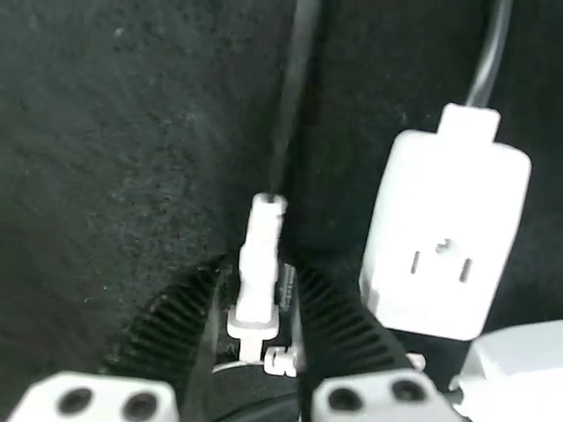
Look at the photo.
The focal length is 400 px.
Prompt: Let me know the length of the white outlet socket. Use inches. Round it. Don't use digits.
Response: two inches

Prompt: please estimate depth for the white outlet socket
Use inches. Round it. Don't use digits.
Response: four inches

